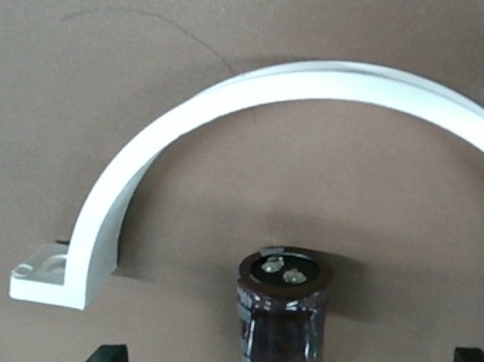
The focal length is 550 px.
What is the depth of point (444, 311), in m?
0.184
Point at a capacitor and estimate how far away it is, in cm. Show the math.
Position in the image: (283, 349)
Edges: (242, 352), (322, 352)
Size in pixels = 322 - 242 = 80 px
Real size ≈ 2.5 cm
Distance from the camera = focal length * real size / size in pixels = 550 * 2.5 / 80 = 17.2 cm
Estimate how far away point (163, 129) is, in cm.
14.9
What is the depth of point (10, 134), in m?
0.179
